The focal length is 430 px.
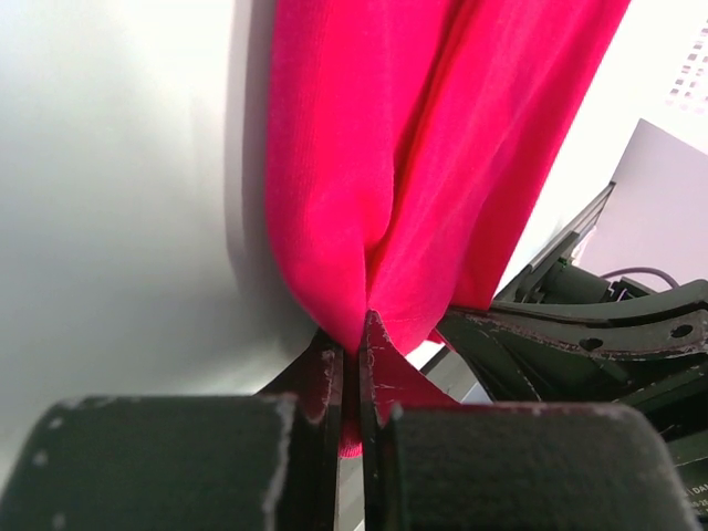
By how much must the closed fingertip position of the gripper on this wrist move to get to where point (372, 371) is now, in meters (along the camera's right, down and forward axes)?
(0.005, 0.004, -0.058)

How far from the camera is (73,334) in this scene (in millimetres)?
78

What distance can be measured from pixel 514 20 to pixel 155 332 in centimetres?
14.3

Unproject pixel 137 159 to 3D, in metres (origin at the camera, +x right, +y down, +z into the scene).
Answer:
(-0.037, -0.019, 0.073)

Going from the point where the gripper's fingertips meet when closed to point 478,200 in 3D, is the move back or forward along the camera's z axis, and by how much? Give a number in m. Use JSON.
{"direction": "forward", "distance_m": 0.050}

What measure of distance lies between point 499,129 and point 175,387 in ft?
0.493

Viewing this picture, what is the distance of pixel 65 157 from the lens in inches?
2.53

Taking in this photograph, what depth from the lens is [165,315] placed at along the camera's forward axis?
0.305 feet

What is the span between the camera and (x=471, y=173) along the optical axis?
0.578ft

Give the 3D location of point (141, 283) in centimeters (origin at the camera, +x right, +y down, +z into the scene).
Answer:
(-4.3, 0.3, 8.4)

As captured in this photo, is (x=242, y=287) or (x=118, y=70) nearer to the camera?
(x=118, y=70)

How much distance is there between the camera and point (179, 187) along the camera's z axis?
82 millimetres

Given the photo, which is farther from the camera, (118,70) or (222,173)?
(222,173)

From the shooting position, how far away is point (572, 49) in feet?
0.585

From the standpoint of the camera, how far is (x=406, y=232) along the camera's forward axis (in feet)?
0.490

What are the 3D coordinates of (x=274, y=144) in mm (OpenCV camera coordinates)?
(-18, -27, 92)

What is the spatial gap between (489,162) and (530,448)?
0.170 metres

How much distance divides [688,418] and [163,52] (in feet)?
0.715

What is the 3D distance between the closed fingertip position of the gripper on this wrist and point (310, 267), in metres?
0.046

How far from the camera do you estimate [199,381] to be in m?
0.111

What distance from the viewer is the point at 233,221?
3.79 inches

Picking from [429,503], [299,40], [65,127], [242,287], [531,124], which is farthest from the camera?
[531,124]

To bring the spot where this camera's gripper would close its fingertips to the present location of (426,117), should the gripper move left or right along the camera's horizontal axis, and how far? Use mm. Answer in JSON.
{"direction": "right", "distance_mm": 23}

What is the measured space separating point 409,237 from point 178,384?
89 millimetres

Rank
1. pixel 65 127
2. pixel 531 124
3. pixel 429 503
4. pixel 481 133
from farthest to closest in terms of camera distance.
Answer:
pixel 531 124 > pixel 481 133 > pixel 65 127 > pixel 429 503

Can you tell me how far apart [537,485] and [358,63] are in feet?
0.291

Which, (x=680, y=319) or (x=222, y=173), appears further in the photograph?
(x=680, y=319)
